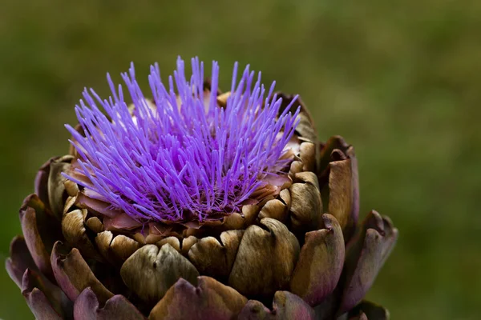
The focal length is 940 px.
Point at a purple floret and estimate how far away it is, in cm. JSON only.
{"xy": [181, 145], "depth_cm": 29.4}
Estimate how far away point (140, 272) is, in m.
0.257
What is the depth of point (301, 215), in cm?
26.6
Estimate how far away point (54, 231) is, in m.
0.287
